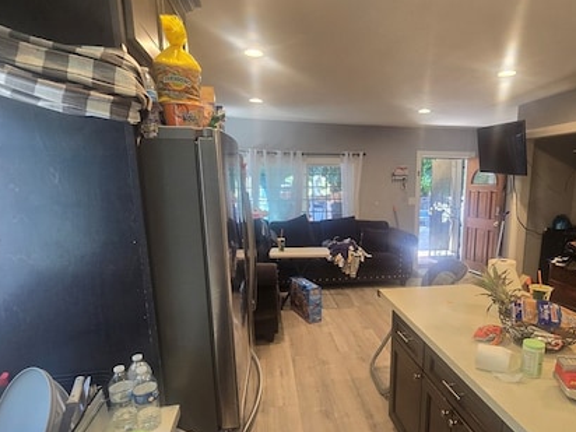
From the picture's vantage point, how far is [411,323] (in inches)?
66.5

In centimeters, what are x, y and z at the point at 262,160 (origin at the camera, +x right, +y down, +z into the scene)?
(-35, -86, 622)

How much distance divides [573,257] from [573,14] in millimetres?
2149

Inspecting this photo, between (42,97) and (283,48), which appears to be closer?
(42,97)

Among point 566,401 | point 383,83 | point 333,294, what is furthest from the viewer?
point 333,294

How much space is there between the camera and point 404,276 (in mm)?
5258

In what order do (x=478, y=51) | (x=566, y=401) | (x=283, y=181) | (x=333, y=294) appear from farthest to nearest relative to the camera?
(x=283, y=181)
(x=333, y=294)
(x=478, y=51)
(x=566, y=401)

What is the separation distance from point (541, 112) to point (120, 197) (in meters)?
4.35

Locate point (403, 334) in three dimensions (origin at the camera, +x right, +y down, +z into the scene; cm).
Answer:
(63, 65, 188)

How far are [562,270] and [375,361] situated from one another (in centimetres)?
194

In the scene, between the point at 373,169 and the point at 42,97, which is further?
the point at 373,169

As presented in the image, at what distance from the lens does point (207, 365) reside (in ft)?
4.01

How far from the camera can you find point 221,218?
3.95 feet

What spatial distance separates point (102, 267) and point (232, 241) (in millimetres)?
411

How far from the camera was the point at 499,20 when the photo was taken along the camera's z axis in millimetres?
2076

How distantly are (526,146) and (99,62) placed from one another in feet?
14.5

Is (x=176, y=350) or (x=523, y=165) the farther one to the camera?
(x=523, y=165)

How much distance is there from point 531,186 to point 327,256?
8.90 ft

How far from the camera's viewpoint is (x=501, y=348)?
1.17 meters

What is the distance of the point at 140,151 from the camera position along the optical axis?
1167mm

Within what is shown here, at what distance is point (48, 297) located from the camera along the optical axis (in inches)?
46.3

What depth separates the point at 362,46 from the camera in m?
2.68

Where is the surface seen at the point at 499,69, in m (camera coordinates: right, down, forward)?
(1.76, -1.20, 2.94)
